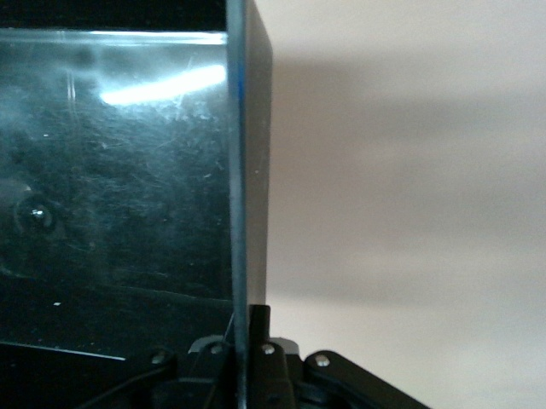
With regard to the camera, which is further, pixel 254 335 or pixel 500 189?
pixel 500 189

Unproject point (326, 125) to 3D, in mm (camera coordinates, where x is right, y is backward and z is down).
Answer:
(47, -304, -74)

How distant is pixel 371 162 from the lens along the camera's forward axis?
0.312 metres

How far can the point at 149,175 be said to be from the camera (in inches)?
8.37

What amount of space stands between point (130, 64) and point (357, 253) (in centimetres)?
27.1

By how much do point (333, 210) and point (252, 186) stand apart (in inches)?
9.07

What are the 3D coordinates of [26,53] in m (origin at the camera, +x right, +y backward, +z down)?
(-0.150, -0.198, -0.092)

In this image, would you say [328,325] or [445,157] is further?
[328,325]

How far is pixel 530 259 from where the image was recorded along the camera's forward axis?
32.9 centimetres

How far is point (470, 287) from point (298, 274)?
185 mm

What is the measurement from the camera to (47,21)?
181 millimetres

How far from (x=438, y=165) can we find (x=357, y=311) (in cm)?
18.7

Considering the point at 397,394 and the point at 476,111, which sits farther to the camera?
the point at 476,111

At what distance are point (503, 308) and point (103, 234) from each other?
400mm

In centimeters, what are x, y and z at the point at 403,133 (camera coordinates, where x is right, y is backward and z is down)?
(11.6, -29.8, -6.6)

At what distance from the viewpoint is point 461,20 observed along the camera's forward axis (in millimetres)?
258

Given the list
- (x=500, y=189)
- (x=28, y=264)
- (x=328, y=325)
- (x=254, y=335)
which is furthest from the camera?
(x=328, y=325)

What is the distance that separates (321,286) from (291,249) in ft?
0.192

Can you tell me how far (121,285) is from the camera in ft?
0.792

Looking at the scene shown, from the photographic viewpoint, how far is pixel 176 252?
0.228 m

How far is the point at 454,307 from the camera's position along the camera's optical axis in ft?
1.193

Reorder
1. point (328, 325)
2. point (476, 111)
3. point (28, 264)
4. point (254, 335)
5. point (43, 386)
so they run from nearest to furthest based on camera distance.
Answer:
1. point (254, 335)
2. point (43, 386)
3. point (28, 264)
4. point (476, 111)
5. point (328, 325)

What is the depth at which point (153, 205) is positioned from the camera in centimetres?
21.9
